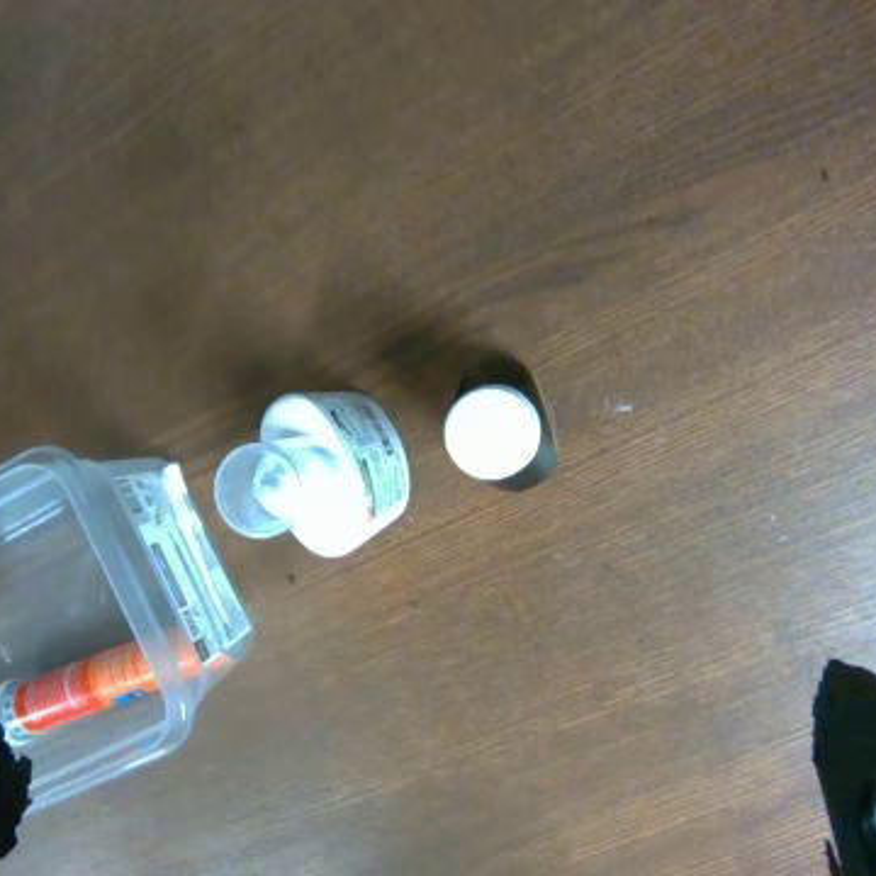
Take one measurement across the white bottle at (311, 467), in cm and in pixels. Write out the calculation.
Real size: about 5.5 cm
Opposite edges: (311, 395), (311, 548)
Size in pixels = 548 - 395 = 153 px
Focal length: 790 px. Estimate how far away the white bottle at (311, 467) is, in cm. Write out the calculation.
Distance = focal length * real size / size in pixels = 790 * 5.5 / 153 = 28.4 cm
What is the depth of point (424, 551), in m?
0.375
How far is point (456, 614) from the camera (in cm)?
37.4
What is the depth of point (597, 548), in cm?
35.5
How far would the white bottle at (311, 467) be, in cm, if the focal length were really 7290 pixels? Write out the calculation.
Distance = focal length * real size / size in pixels = 7290 * 5.5 / 153 = 262.1 cm
